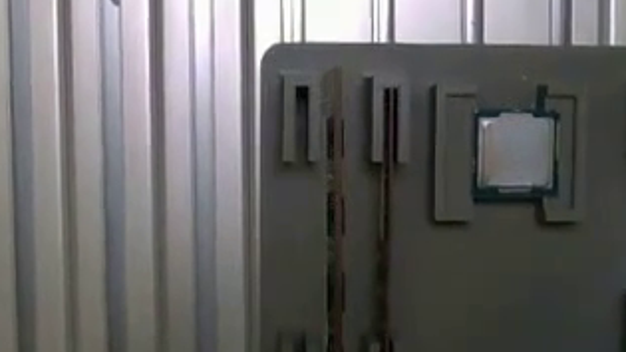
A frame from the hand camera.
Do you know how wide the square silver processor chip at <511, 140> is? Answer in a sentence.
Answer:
A gripper closing on the square silver processor chip at <511, 140> needs an opening of about 3.3cm.
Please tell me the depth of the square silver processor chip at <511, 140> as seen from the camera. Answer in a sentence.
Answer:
From the lens, the square silver processor chip at <511, 140> is about 32.6cm away.
